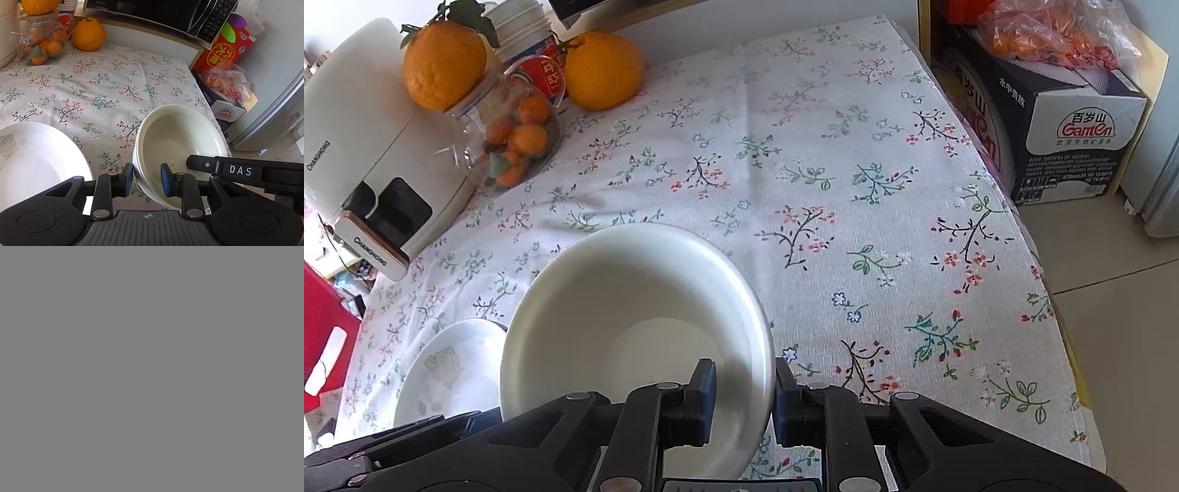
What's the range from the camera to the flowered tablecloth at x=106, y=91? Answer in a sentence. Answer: The flowered tablecloth at x=106, y=91 appears at a camera distance of 31.7 cm.
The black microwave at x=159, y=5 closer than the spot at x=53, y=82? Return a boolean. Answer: false
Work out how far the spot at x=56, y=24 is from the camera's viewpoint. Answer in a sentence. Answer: The distance between the lens and the spot at x=56, y=24 is 26.8 cm.
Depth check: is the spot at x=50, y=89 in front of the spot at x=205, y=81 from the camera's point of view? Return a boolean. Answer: true
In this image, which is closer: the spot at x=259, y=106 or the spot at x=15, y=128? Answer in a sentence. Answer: Between the spot at x=259, y=106 and the spot at x=15, y=128, the one more in the foreground is the spot at x=15, y=128.
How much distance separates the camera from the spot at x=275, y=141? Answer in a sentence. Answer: The estimated depth of the spot at x=275, y=141 from the camera is 91.8 cm.
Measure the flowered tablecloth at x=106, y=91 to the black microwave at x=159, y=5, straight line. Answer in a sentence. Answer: The actual distance between the flowered tablecloth at x=106, y=91 and the black microwave at x=159, y=5 is close to 31.9 cm.
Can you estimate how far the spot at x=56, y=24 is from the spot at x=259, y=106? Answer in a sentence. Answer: The segment joining the spot at x=259, y=106 and the spot at x=56, y=24 has a length of 90.2 cm.
